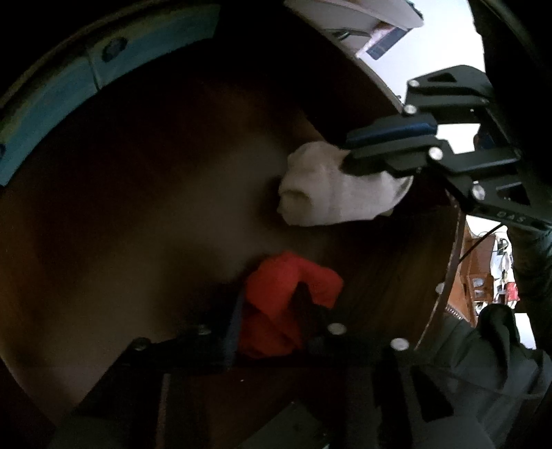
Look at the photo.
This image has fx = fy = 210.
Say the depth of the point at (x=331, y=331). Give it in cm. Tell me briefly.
Relative to the camera, the point at (x=331, y=331) sits at a depth of 7.4 cm.

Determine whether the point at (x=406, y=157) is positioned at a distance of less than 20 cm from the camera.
Yes.

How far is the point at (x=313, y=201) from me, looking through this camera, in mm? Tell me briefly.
The depth of the point at (x=313, y=201) is 109 mm.

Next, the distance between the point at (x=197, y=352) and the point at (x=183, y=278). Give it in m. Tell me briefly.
The distance of the point at (x=197, y=352) from the point at (x=183, y=278) is about 0.052 m.

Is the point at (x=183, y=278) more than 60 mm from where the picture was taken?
Yes.

